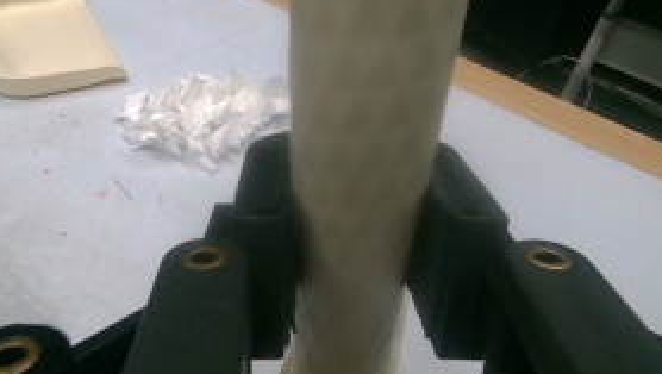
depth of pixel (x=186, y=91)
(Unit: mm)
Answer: 399
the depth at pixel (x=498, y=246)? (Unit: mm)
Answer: 79
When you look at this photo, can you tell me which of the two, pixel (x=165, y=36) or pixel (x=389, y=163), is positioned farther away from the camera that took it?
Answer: pixel (x=165, y=36)
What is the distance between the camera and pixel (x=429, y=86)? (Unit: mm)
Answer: 71
